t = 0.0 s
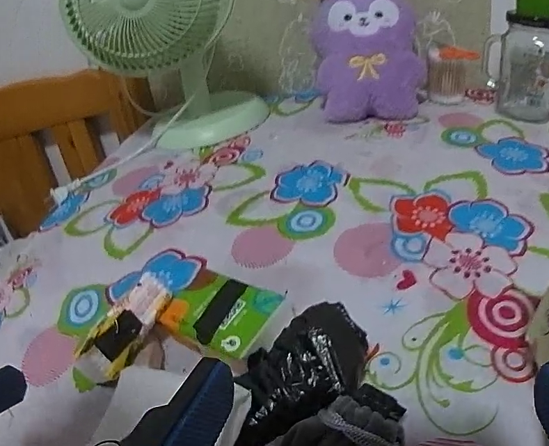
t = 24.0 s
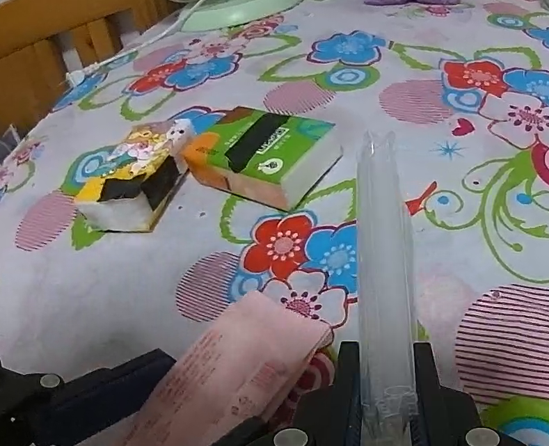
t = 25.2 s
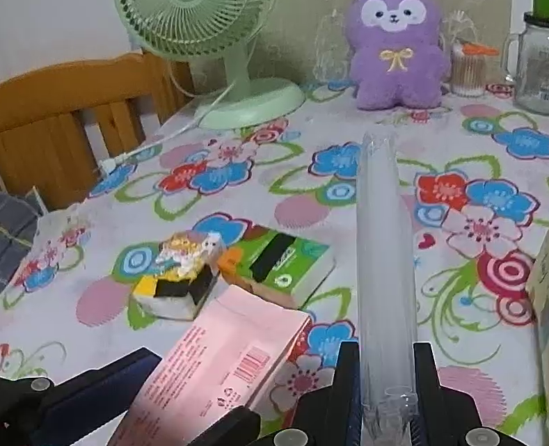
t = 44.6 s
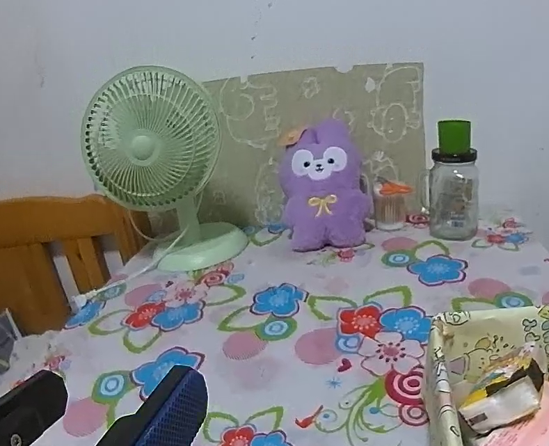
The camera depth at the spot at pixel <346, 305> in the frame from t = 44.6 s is 51.8 cm.
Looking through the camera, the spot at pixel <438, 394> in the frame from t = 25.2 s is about 8.6 cm away.
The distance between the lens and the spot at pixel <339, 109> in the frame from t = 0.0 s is 52.7 cm.
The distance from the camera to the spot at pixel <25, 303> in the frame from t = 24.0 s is 21.8 cm.
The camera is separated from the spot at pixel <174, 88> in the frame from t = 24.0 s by 37.6 cm.
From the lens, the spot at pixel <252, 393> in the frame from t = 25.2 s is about 13.5 cm away.
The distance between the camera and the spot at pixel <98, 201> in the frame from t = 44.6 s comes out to 85.4 cm.
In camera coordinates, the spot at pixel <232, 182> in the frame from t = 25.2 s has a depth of 47.8 cm.
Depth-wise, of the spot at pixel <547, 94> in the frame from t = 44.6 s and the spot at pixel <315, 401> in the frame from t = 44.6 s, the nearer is the spot at pixel <315, 401> in the frame from t = 44.6 s.
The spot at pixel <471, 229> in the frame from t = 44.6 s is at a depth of 63.7 cm.
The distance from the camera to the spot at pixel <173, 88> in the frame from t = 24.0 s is 37.6 cm.
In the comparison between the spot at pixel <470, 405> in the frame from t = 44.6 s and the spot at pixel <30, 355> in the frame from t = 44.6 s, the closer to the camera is the spot at pixel <470, 405> in the frame from t = 44.6 s.
